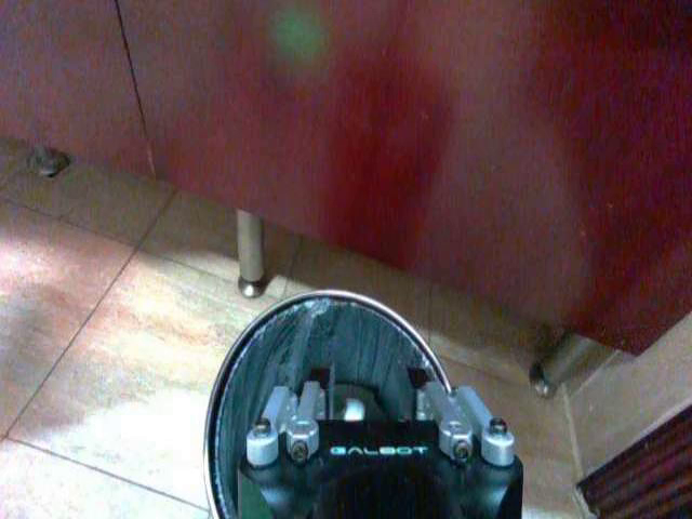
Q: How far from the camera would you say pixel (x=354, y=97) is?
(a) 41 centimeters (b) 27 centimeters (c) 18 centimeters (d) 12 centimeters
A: a
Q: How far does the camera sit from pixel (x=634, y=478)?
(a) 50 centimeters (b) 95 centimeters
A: a
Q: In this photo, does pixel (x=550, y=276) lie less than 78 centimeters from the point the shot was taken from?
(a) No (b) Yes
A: b
